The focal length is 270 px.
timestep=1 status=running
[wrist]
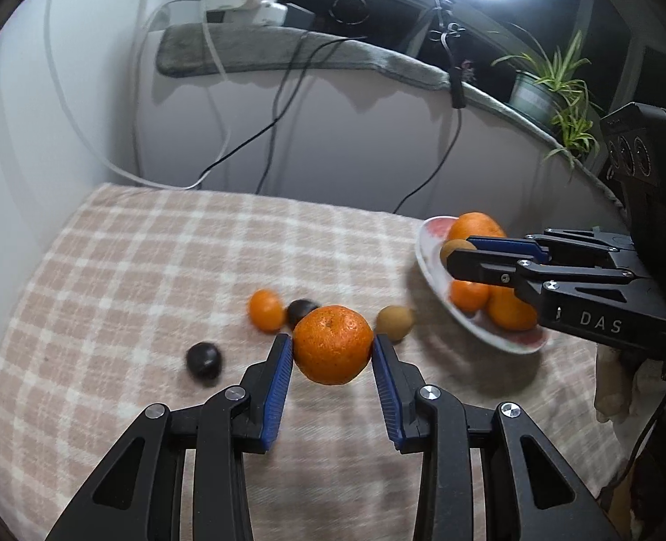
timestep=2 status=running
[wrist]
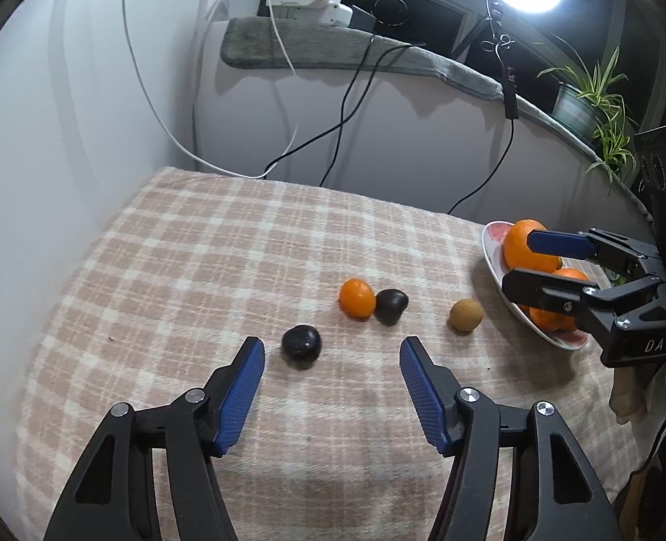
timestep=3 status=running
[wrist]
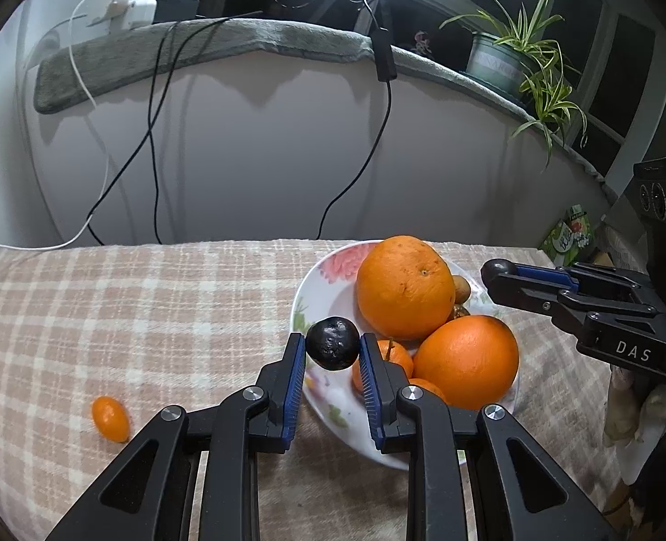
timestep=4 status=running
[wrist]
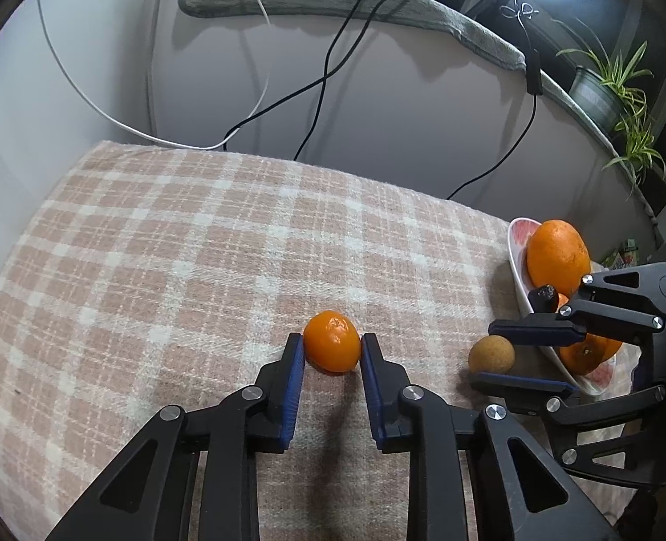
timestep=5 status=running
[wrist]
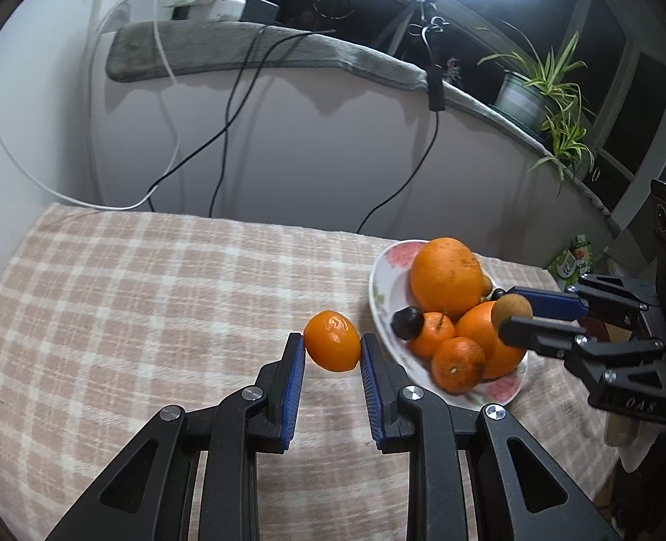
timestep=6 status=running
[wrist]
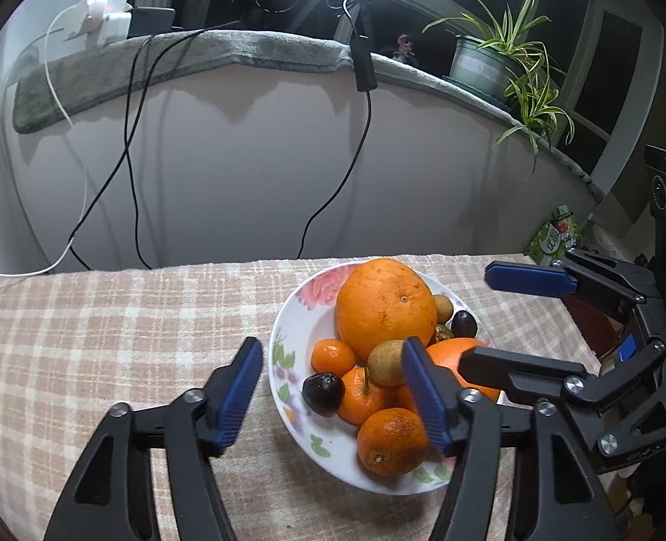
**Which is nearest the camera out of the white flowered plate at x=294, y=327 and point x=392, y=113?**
the white flowered plate at x=294, y=327

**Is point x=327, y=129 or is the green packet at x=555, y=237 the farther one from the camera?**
the green packet at x=555, y=237

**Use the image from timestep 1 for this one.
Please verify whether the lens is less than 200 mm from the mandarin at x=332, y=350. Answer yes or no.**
yes

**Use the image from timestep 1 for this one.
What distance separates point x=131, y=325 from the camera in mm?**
around 151 mm

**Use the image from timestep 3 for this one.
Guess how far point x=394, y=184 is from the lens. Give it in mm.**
around 411 mm

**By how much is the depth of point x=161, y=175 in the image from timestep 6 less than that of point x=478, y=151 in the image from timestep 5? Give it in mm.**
112 mm

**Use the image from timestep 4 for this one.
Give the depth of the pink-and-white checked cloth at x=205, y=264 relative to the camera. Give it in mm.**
around 137 mm

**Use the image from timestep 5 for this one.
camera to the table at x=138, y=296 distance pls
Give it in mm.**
around 170 mm

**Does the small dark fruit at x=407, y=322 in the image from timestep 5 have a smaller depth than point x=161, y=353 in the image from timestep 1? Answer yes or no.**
no

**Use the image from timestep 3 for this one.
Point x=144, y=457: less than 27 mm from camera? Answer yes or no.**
no

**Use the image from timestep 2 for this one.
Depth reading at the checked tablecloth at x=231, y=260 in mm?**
around 207 mm

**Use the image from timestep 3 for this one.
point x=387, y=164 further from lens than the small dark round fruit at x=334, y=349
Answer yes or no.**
yes

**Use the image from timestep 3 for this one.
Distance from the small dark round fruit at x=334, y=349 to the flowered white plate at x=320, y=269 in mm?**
around 87 mm

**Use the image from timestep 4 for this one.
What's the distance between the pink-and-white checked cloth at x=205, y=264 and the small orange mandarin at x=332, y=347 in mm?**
around 82 mm

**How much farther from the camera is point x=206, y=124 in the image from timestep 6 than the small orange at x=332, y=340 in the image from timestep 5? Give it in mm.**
146 mm

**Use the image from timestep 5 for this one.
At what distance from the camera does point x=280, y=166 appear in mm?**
around 374 mm

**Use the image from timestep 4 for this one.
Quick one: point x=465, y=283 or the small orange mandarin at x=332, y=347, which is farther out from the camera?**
point x=465, y=283

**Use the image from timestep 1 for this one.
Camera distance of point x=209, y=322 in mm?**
around 174 mm

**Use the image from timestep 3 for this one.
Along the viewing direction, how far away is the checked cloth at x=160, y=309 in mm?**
around 170 mm

